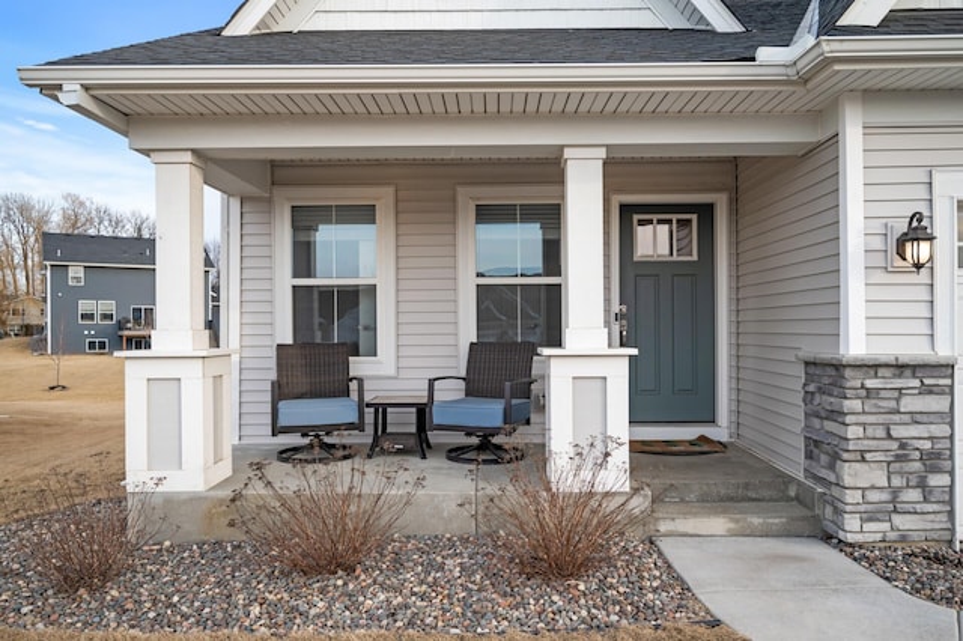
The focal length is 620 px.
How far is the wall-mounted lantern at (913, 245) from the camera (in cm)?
346.9
